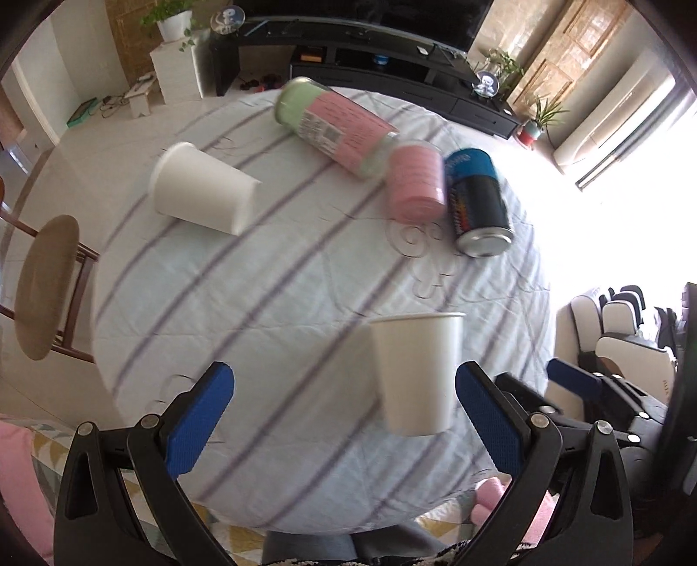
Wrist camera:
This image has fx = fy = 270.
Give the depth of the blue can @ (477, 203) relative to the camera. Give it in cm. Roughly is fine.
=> 23 cm
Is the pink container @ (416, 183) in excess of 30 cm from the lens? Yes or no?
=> no
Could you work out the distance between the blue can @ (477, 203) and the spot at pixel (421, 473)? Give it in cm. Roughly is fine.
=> 26 cm
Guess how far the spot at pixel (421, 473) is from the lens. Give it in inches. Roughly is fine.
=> 8 in
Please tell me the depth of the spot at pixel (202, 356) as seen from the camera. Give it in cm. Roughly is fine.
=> 20 cm
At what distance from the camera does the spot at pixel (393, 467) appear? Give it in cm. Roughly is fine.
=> 19 cm
